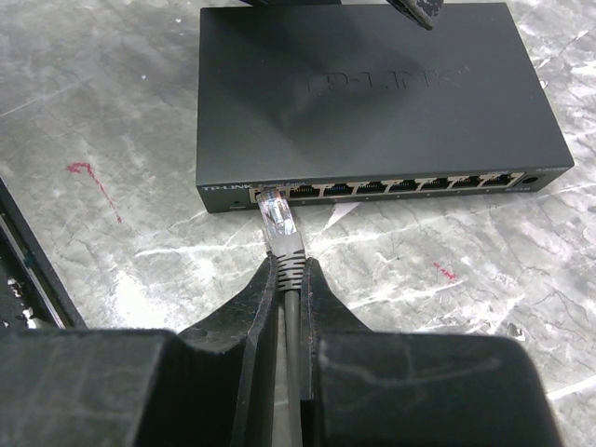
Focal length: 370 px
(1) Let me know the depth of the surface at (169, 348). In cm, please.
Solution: Looks like 3.4cm.
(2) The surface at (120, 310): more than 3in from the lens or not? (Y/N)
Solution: Y
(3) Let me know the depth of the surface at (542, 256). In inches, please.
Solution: I'd say 6.5in.
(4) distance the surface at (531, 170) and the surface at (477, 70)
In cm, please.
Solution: Roughly 5.5cm in a straight line.
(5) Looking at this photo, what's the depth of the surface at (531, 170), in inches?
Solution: About 6.1in.
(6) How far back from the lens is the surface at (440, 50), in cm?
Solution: Somewhere near 17.6cm.
